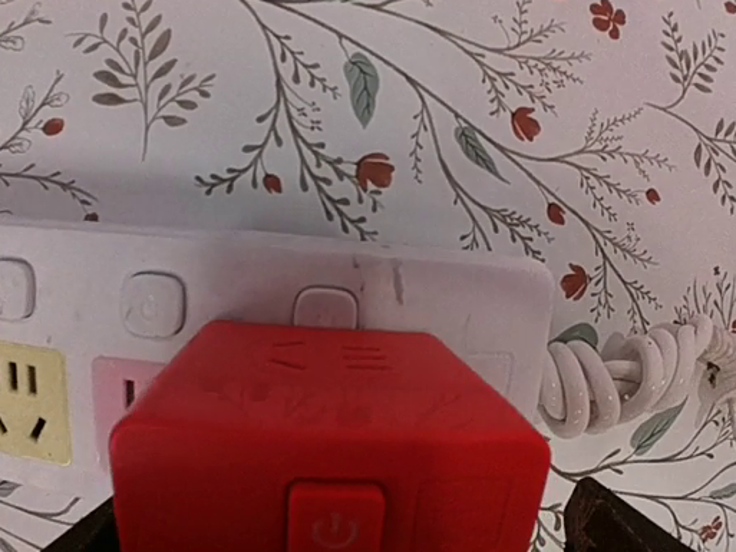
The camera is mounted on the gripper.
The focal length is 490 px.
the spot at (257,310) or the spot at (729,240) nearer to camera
spot at (257,310)
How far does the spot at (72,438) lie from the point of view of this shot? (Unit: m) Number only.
0.109
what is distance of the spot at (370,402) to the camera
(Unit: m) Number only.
0.068
